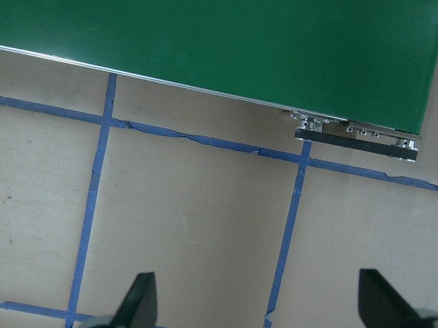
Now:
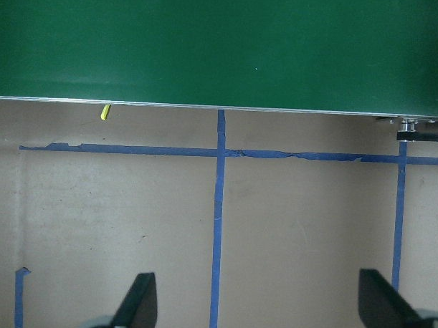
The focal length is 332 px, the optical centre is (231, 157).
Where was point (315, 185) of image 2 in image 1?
[205, 173]
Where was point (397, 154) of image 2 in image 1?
[299, 153]
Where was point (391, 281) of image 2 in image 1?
[271, 286]
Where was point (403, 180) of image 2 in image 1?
[301, 182]
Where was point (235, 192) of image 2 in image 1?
[116, 166]
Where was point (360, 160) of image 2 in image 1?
[258, 153]
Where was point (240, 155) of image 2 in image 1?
[127, 126]
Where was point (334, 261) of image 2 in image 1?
[213, 256]
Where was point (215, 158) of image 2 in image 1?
[98, 126]
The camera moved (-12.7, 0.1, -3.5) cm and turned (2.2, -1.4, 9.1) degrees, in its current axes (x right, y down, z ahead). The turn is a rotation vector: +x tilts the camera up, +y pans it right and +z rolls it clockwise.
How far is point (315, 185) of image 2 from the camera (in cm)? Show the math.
In image 1: (205, 173)
Lens distortion: small
Corrected for the turn = (205, 173) rotated by (-2.2, 1.4, -9.1) degrees = (217, 189)
Parallax in x = 217 - 315 = -98 px
Pixels from centre = 217 - 231 = -14 px
Depth = (focal length × move right - pixels from centre × move ahead) / parallax = (332 × (-12.7) - (-14) × (-3.5)) / (-98) = (-4216.4 - 49) / (-98) = -4265.4 / (-98) = 43.5 cm
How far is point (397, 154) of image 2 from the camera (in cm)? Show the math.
In image 1: (299, 153)
Lens distortion: small
Corrected for the turn = (299, 153) rotated by (-2.2, 1.4, -9.1) degrees = (307, 154)
Parallax in x = 307 - 397 = -90 px
Pixels from centre = 307 - 231 = 76 px
Depth = (focal length × move right - pixels from centre × move ahead) / parallax = (332 × (-12.7) - 76 × (-3.5)) / (-90) = (-4216.4 - (-266)) / (-90) = -3950.4 / (-90) = 43.9 cm
